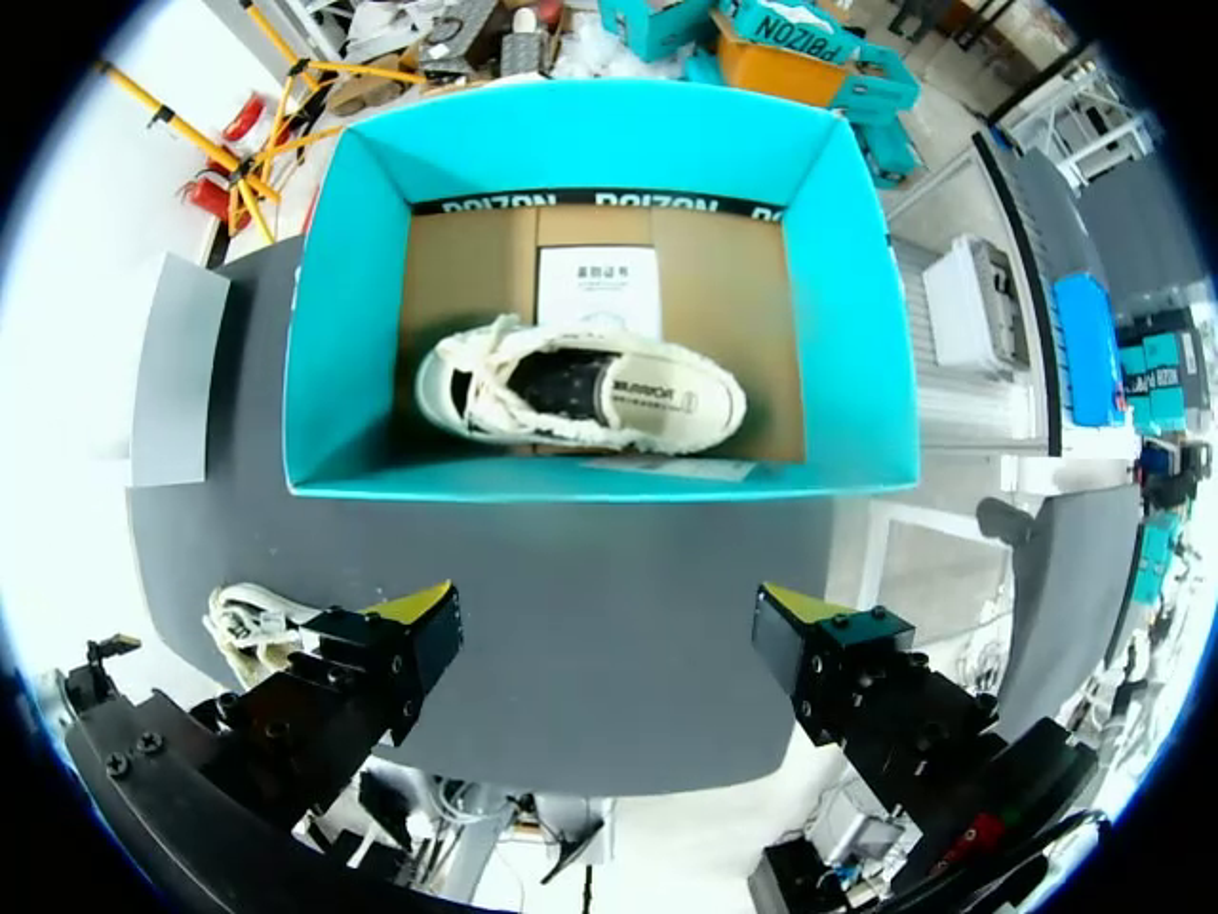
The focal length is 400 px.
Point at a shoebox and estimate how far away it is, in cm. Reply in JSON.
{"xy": [438, 223], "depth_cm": 33.8}
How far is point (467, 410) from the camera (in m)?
0.283
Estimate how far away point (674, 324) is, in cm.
34.8
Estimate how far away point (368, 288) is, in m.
0.277
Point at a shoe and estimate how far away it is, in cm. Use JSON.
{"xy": [585, 385], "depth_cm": 28.3}
